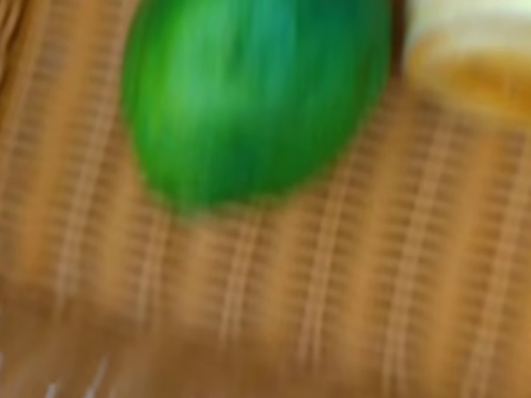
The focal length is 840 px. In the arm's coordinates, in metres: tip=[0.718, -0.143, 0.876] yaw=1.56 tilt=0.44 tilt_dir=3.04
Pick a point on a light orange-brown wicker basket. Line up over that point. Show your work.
Light orange-brown wicker basket: pixel (349, 333)
Spot straight below the gripper: (203, 273)
Offset right in the image ≈ 0.045 m
Offset up in the image ≈ -0.019 m
Image right, in the arm's axes = (cos(yaw), sin(yaw)) = (cos(1.56), sin(1.56)) = (0.011, 1.000)
Image up, in the arm's axes = (-sin(yaw), cos(yaw)) = (-1.000, 0.011)
Move = offset right × image right + offset up × image up = 0.045 × (0.011, 1.000) + (-0.019) × (-1.000, 0.011) = (0.019, 0.045) m
Target = tip + move = (0.718, -0.143) + (0.019, 0.045) = (0.737, -0.098) m
Distance to move = √(0.019² + 0.045²) = 0.049 m
Already lined up (within 0.02 m)? 0.049 ≥ 0.02, so no
